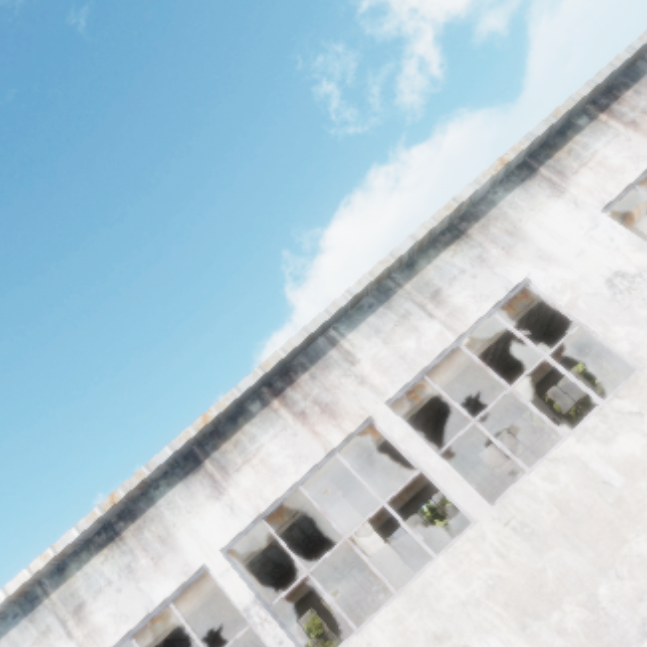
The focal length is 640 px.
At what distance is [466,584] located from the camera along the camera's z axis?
412 inches

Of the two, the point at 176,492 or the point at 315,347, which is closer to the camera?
the point at 176,492

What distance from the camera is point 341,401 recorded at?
39.7 ft

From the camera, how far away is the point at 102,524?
11.3m

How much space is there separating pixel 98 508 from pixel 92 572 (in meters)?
1.21

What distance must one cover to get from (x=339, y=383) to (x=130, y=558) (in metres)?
5.13

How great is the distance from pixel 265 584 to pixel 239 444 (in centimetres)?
1765

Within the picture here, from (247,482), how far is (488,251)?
6551 millimetres

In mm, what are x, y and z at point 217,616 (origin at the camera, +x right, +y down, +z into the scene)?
(-4421, 12180, 24701)

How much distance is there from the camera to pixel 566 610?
10.2 metres

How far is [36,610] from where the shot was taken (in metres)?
10.7

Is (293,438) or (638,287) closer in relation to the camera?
(293,438)

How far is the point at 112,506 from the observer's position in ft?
36.4

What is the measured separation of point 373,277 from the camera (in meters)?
12.8

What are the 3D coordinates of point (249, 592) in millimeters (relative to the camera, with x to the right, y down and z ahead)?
(-1325, 4765, 10619)

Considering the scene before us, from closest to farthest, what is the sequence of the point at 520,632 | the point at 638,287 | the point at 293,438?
the point at 520,632 < the point at 293,438 < the point at 638,287

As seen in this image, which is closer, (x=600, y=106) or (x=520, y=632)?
(x=520, y=632)

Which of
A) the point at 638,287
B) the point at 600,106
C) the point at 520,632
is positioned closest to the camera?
the point at 520,632

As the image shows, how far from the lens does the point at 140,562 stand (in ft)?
36.1

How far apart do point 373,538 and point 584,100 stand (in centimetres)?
1008

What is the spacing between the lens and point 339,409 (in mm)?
12036

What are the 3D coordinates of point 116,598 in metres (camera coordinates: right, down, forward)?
(-3.80, 5.03, 10.73)

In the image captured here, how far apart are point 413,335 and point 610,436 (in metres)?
3.84
